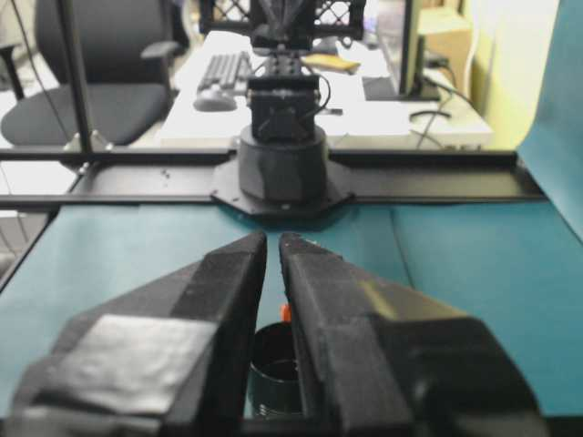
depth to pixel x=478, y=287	66 cm.
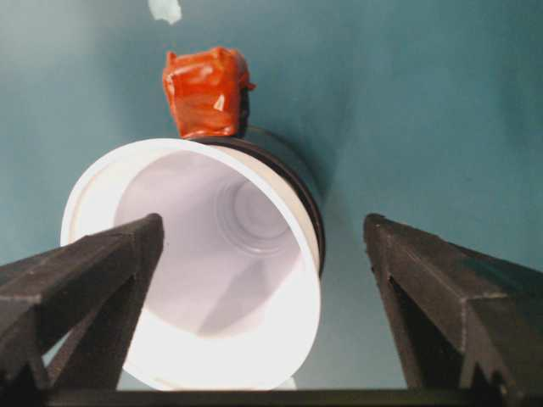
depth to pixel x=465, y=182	23 cm.
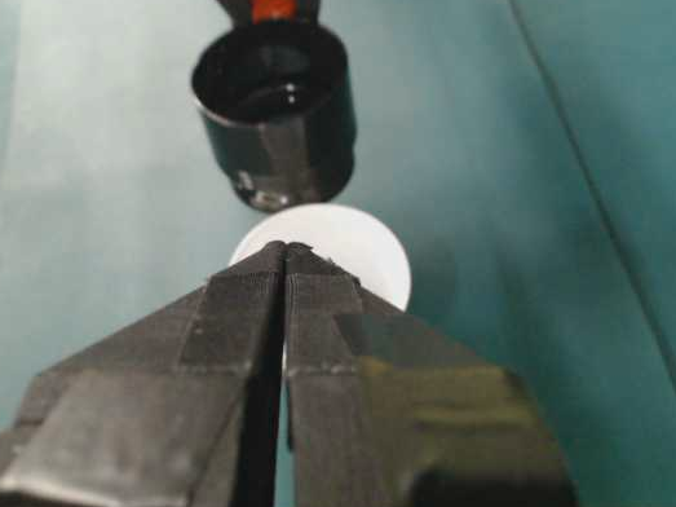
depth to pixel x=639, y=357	38 cm.
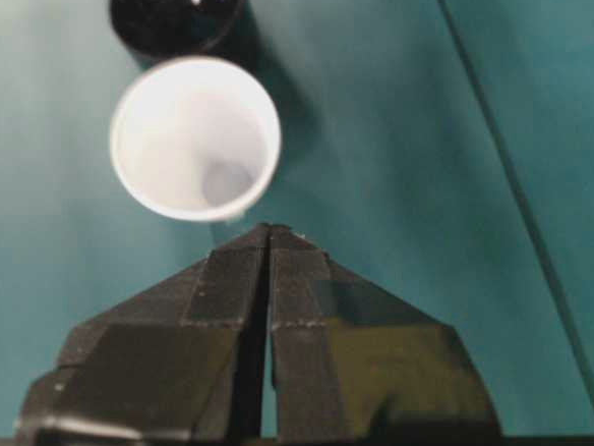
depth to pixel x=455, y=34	38 cm.
